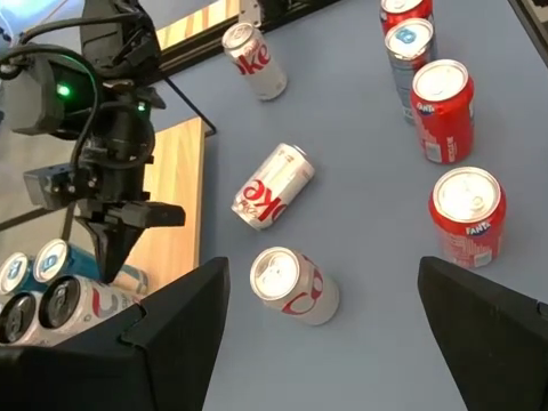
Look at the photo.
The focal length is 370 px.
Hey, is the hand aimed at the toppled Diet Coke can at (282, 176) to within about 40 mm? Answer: nope
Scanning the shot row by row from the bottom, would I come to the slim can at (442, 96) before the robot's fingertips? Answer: nope
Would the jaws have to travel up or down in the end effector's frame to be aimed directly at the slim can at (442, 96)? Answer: up
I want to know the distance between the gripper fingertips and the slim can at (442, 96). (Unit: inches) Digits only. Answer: 13.0
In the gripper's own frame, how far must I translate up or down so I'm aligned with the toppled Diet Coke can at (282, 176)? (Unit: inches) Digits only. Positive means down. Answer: 2.8
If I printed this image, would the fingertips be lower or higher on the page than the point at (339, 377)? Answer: higher
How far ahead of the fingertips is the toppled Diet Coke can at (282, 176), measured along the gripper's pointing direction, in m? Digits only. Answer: 0.381
